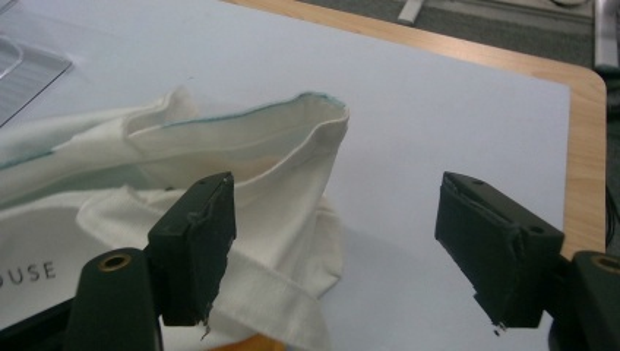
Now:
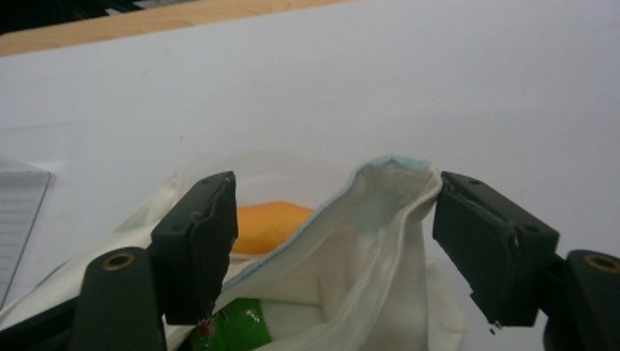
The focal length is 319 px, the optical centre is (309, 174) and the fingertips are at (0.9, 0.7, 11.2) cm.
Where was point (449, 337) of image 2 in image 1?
[327, 277]
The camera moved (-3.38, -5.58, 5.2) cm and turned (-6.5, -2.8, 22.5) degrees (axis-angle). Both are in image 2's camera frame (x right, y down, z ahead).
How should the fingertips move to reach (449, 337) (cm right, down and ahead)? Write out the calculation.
Same point in image 1: (327, 277)
Lens distortion: small
Without the rotation = (327, 277) rotated by (6.5, 2.8, -22.5) degrees = (372, 222)
Disparity in y = 222 − 337 = -115 px
Pixels from centre = 222 − 174 = 48 px
Depth = (focal length × move down − pixels from centre × move ahead) / disparity = (319 × (-5.58) − 48 × 5.2) / (-115) = (-1780.02 − 249.6) / (-115) = -2029.62 / (-115) = 17.6 cm
Right of the camera = (x − centre x) × depth / focal length = (449 − 309) × 17.6 / 319 = 7.7 cm
Down from the camera = (y − centre y) × depth / focal length = (337 − 174) × 17.6 / 319 = 9.0 cm
From the fingertips = (right, down, depth) − fingertips = (7.7, 9.0, 17.6) − (0.9, 0.7, 11.2) = (6.8, 8.3, 6.4) cm
Between the fingers? no
